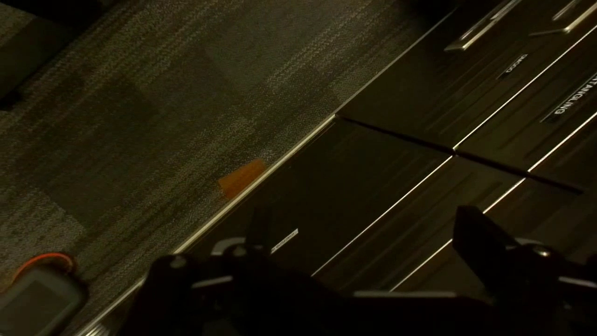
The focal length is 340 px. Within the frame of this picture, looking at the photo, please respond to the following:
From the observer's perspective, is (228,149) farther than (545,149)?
Yes

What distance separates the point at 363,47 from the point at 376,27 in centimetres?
5.9

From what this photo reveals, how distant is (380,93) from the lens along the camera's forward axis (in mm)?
661

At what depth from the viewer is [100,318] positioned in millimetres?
742

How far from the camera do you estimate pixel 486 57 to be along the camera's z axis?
18.44 inches

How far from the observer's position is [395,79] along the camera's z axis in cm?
66.6

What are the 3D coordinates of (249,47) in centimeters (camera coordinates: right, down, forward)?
(-12.6, -30.7, 85.7)

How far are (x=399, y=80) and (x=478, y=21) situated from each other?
162 mm

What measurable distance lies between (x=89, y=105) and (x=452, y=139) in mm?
817

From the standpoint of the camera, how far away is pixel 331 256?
0.354 m

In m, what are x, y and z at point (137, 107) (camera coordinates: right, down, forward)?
(-0.401, -0.154, 0.843)

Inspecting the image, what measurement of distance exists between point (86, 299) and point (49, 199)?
29.0 centimetres

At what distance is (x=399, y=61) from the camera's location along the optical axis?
29.10 inches

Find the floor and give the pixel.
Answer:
(140,116)

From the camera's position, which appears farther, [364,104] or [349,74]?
[349,74]

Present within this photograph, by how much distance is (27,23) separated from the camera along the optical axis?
0.754m

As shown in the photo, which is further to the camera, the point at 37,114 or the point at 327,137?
the point at 37,114

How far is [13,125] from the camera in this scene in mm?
803
